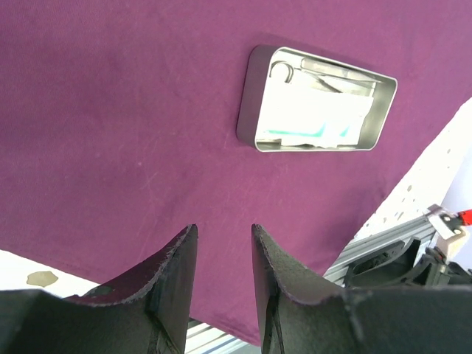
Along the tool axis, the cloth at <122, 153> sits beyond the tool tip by 78 mm.
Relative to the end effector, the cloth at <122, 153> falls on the left.
